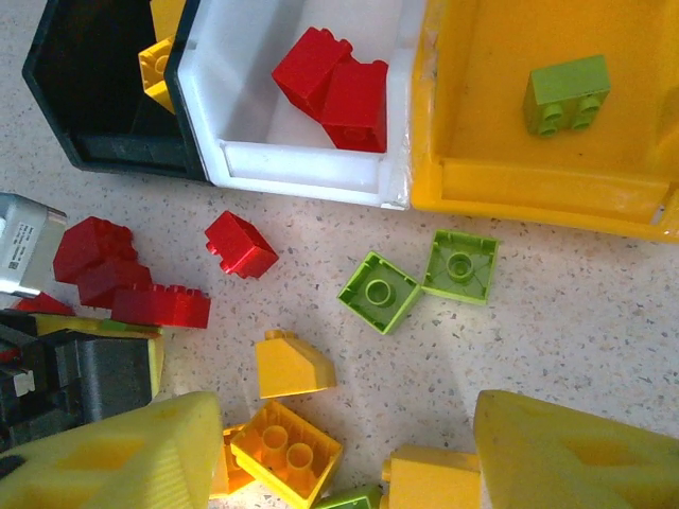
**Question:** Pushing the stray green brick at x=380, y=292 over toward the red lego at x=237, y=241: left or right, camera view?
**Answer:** left

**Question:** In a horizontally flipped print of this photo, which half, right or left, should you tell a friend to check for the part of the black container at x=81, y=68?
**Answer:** right

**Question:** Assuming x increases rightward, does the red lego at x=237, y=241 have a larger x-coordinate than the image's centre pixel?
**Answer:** no

